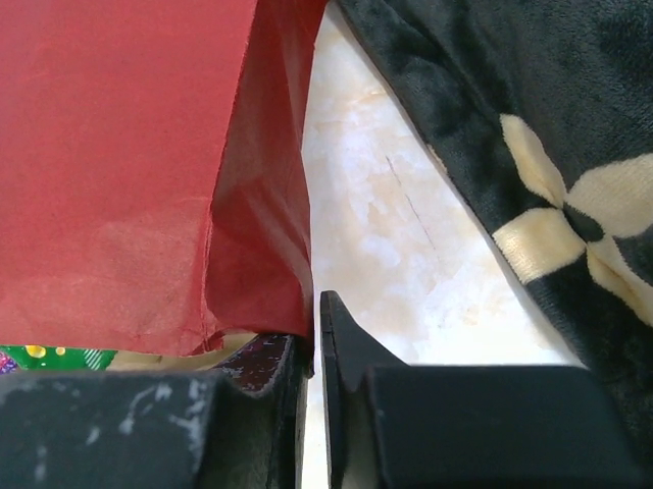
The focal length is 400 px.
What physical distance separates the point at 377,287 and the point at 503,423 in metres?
0.20

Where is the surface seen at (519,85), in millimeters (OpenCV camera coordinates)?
(99, -83, 203)

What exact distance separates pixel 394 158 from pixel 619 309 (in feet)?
0.47

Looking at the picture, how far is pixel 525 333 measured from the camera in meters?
0.22

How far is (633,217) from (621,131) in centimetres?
3.7

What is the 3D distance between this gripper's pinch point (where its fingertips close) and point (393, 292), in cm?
9.1

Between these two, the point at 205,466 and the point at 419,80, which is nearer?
the point at 205,466

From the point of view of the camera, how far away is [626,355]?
18.9 centimetres

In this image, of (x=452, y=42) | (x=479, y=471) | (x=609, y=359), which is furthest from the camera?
(x=452, y=42)

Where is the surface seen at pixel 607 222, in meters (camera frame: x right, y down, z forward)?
(0.126, -0.011, 0.177)

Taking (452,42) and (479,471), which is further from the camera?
(452,42)

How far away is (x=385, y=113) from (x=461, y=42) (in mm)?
61

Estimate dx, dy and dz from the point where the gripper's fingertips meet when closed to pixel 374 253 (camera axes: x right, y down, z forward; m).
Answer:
(0.032, -0.017, 0.088)

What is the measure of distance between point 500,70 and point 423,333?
0.15 metres

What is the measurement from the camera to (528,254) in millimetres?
210

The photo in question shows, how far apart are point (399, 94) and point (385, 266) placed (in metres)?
0.11

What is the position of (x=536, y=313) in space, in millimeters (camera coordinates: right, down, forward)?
(116, 36, 220)

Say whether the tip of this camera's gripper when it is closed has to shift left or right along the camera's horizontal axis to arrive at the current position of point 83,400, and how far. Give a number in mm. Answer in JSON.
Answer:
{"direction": "left", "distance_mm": 16}

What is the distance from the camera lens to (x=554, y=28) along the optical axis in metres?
0.16

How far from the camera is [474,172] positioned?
0.23m

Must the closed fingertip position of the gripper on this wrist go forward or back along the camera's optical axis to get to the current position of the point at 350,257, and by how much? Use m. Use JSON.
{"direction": "forward", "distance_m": 0.088}

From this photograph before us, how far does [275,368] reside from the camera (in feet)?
0.27

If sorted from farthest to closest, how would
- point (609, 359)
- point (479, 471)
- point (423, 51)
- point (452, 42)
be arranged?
point (423, 51) → point (452, 42) → point (609, 359) → point (479, 471)

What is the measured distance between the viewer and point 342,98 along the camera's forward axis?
10.52 inches

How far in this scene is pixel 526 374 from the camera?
34 mm

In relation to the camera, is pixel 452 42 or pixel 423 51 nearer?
pixel 452 42

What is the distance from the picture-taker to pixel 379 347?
94mm
